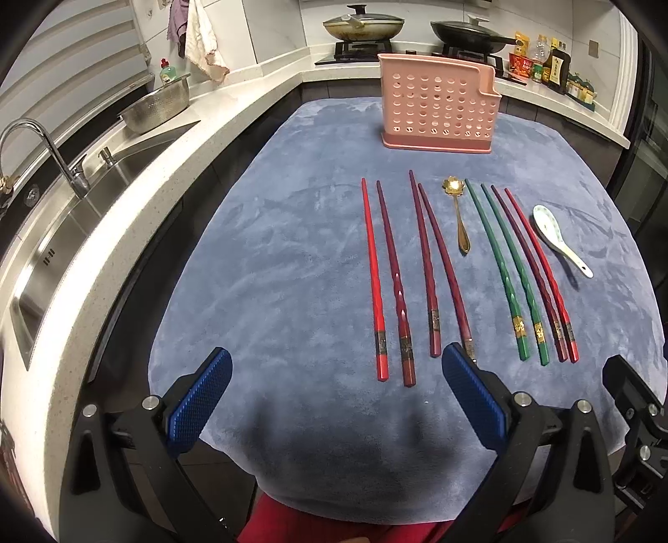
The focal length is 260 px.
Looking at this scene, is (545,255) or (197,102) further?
(197,102)

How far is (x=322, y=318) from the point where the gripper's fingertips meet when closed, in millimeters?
88

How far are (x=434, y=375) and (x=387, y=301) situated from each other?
0.076 meters

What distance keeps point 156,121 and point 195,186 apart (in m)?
0.471

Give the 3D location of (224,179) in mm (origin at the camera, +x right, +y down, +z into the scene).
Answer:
(-209, -174, 434)

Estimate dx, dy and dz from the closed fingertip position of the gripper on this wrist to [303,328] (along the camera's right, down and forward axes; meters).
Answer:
(-0.027, 0.015, 0.085)

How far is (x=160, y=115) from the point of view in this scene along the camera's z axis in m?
0.525

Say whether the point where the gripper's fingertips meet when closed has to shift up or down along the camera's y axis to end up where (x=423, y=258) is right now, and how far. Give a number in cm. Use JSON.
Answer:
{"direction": "up", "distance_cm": 4.7}

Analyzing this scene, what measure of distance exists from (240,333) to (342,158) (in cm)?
27.9

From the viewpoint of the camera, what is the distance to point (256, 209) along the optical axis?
12.38 inches

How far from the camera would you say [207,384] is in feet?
0.277

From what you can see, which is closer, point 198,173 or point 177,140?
point 198,173

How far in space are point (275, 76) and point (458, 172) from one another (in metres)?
0.683

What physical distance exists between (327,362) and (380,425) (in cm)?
6.6

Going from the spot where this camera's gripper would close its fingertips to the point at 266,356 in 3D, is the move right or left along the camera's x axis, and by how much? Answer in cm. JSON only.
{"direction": "left", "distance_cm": 5.8}

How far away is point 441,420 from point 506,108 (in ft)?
2.953

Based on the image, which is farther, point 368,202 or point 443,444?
point 368,202

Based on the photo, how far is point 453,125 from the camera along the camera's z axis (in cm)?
30.8

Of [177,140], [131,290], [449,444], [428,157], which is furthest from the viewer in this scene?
[177,140]

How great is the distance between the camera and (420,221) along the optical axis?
262 millimetres

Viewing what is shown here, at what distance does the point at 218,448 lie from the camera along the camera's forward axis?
0.160 metres

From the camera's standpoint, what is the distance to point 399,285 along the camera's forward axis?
0.735 ft

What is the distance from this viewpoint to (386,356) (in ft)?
0.620

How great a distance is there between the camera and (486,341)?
0.602 ft

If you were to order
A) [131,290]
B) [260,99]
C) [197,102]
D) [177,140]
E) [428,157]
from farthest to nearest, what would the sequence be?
[197,102] → [260,99] → [177,140] → [428,157] → [131,290]

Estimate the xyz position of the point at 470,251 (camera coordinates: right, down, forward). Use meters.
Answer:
(0.139, -0.020, 0.236)

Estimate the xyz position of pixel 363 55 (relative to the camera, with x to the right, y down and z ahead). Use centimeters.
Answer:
(10.6, -80.5, 70.6)
